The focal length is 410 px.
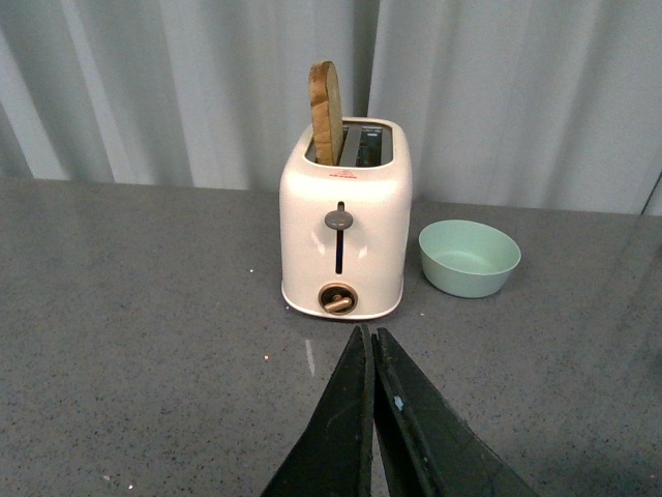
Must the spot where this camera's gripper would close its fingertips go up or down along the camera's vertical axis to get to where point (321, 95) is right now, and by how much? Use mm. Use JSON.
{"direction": "up", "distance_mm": 171}

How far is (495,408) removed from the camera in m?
0.35

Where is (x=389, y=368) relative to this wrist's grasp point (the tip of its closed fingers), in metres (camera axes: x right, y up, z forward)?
(0.003, -0.001, -0.020)

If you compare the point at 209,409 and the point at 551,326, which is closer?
the point at 209,409

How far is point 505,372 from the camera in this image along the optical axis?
15.33 inches

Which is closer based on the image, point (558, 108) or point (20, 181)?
point (558, 108)

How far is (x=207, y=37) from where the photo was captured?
22.89 inches

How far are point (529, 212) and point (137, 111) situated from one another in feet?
2.19

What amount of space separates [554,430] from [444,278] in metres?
0.18

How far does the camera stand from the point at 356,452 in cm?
6.1

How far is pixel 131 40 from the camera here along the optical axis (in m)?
0.61

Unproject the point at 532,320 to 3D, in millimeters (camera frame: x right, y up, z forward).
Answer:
(222, -73, 453)

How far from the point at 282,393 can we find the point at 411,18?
0.50 meters

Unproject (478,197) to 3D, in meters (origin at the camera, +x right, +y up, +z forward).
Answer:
(0.250, 0.096, 0.696)

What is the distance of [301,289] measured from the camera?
418mm

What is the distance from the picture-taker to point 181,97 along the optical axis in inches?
25.20

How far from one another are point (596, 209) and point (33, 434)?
0.80 m

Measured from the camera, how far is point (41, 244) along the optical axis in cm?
57.5

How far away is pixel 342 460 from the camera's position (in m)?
0.06

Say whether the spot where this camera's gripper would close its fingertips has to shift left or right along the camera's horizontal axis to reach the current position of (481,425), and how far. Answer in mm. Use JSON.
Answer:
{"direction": "right", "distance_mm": 117}

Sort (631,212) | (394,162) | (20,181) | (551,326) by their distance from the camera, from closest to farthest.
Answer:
(394,162)
(551,326)
(631,212)
(20,181)

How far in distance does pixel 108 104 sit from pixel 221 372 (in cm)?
49.4

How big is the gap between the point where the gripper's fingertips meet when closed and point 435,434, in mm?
38

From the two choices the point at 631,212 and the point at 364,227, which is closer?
the point at 364,227

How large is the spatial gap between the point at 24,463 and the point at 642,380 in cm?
53.0

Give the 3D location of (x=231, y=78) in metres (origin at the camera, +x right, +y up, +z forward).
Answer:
(-0.150, 0.266, 0.621)

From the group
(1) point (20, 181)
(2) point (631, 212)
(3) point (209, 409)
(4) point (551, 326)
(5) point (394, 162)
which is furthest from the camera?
(1) point (20, 181)
